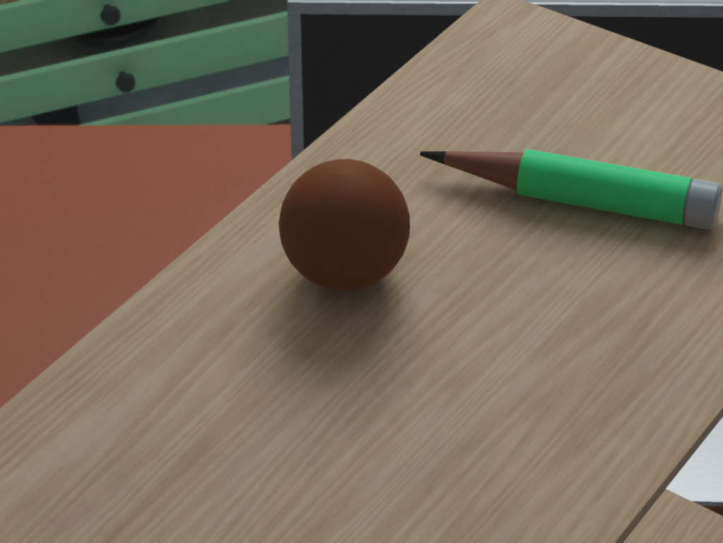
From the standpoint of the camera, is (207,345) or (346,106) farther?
(346,106)

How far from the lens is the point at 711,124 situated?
66.9 cm

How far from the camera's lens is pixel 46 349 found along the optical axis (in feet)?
4.238

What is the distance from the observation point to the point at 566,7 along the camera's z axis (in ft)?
4.072

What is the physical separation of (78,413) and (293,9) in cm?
72.0

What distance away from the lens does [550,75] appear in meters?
0.696

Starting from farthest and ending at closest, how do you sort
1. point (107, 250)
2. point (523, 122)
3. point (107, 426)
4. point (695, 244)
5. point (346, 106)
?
point (107, 250), point (346, 106), point (523, 122), point (695, 244), point (107, 426)

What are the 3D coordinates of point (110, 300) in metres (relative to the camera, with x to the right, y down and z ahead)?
(-0.180, 0.021, 1.326)

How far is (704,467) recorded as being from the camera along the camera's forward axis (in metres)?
1.169

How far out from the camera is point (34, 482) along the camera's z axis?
554 mm

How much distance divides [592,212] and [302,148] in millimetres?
672

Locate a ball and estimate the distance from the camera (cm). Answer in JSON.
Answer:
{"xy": [344, 225], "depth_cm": 58.2}

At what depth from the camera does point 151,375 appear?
0.586 metres

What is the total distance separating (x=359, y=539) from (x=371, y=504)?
0.53 inches

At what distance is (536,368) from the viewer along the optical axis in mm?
581

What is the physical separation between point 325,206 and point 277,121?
2.113 meters

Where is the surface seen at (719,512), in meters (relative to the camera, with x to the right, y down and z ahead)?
(0.222, 0.149, 1.151)

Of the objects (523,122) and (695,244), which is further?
(523,122)
